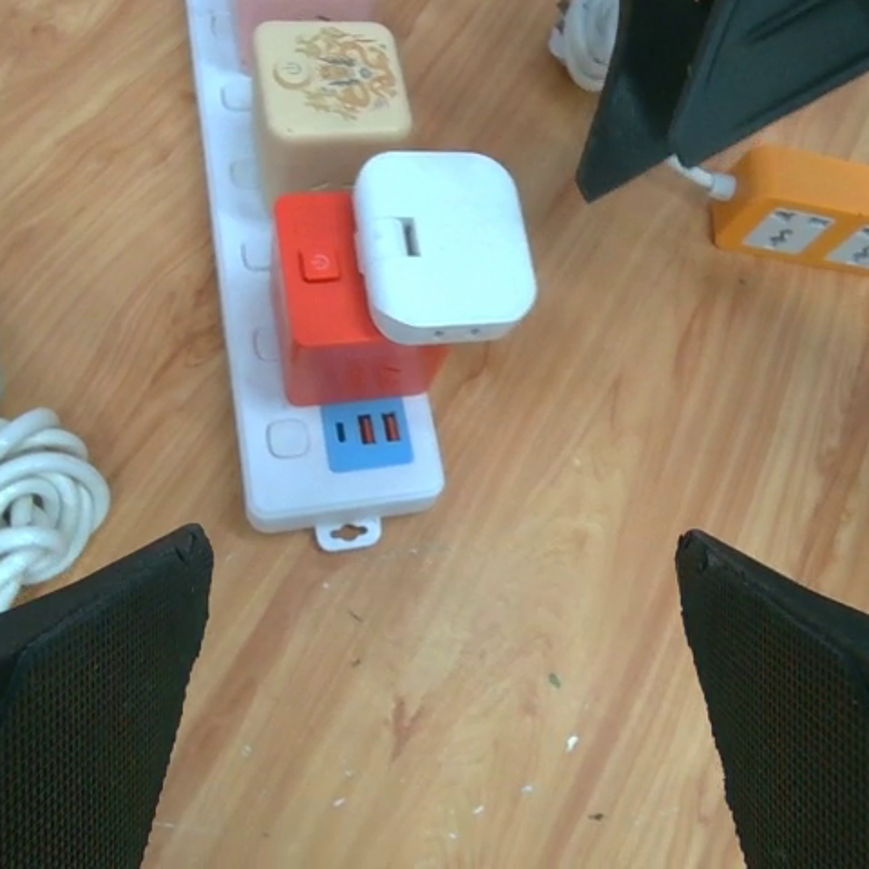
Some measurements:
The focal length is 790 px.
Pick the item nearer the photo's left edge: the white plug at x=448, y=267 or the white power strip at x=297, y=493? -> the white power strip
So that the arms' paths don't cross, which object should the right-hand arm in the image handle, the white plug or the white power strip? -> the white plug
